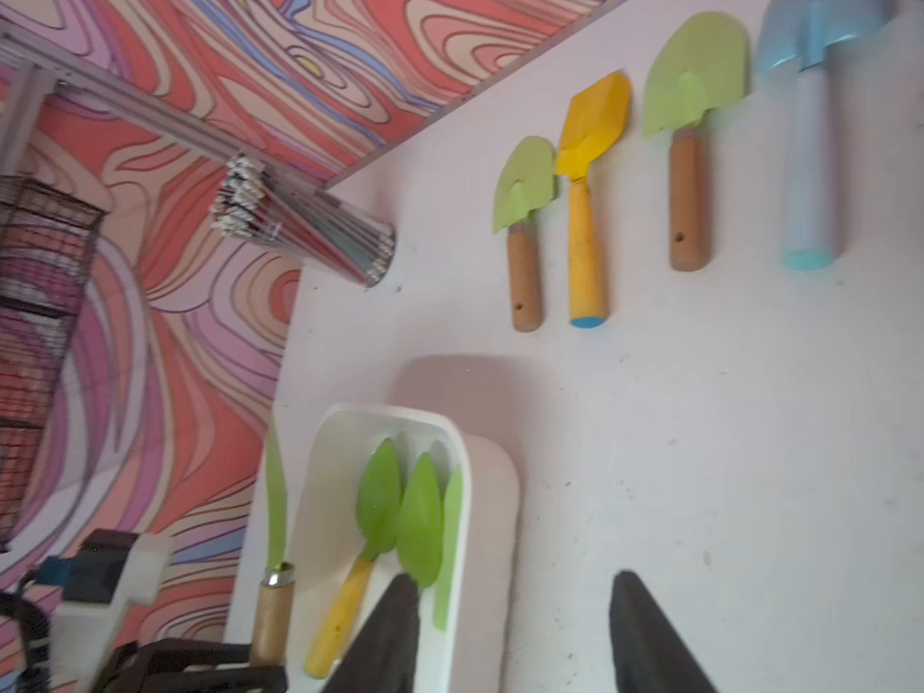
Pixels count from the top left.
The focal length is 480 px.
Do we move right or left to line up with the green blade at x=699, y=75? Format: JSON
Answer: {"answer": "right"}
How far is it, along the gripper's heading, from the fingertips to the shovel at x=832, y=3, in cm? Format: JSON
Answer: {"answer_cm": 26.0}
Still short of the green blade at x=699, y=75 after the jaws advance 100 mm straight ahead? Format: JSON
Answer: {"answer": true}
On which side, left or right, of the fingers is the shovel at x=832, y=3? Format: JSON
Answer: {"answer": "right"}
